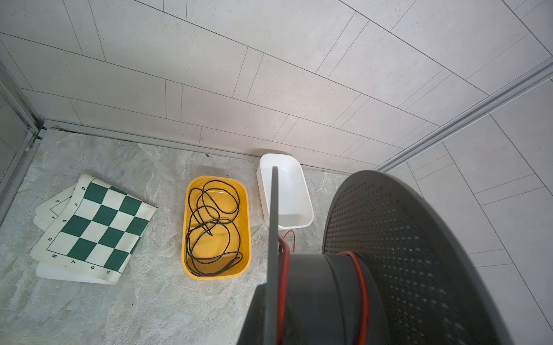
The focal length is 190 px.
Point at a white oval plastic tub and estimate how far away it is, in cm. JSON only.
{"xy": [294, 200], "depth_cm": 69.2}
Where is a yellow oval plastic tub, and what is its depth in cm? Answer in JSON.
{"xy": [210, 246], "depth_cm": 51.4}
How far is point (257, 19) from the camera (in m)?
0.368
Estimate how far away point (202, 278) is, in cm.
42.2
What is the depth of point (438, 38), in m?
0.429
